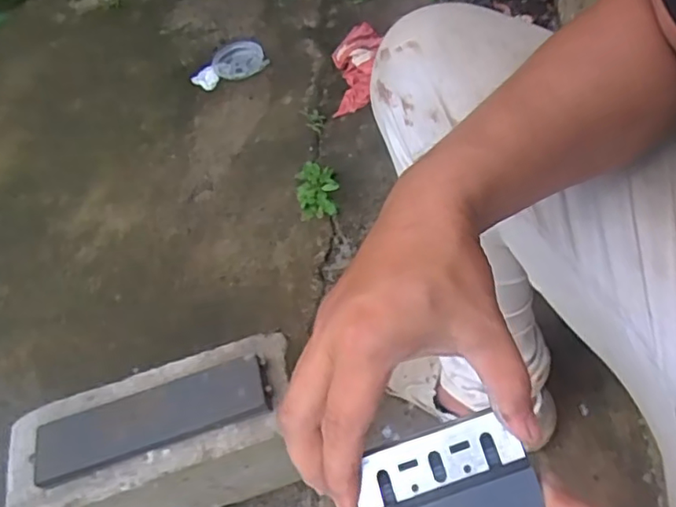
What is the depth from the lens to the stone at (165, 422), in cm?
51.5
